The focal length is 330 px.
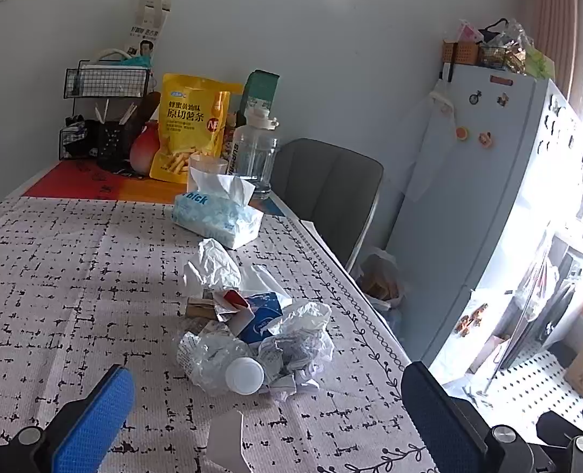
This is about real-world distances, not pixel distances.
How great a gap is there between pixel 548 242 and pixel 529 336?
627 mm

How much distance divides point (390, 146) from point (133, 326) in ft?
4.24

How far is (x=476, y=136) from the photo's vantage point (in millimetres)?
1119

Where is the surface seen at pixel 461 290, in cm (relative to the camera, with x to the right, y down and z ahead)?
(66.7, 19.4, 116.3)

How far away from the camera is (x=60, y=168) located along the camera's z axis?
75.4 cm

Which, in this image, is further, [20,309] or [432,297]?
[432,297]

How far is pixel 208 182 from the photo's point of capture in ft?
1.84

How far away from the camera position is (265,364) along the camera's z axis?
0.29 m

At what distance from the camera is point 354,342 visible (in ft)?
1.35

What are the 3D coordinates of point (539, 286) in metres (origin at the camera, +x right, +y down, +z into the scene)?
(1.335, 0.219, 1.400)

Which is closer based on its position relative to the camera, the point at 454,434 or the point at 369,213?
the point at 454,434

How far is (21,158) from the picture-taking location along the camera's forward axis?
0.85 meters

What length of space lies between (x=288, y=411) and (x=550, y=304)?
200.3 centimetres

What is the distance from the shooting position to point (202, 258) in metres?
0.40

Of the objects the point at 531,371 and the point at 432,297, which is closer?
the point at 432,297

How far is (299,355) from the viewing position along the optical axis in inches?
11.65

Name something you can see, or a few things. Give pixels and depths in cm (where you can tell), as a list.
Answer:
- wire rack (107,82)
- water jug (256,152)
- yellow snack bag (194,130): 79.8 cm
- crushed clear bottle (237,373)
- tissue pack (218,217): 55.6 cm
- white paper scrap (229,446): 21.2 cm

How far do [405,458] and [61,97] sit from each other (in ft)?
4.10
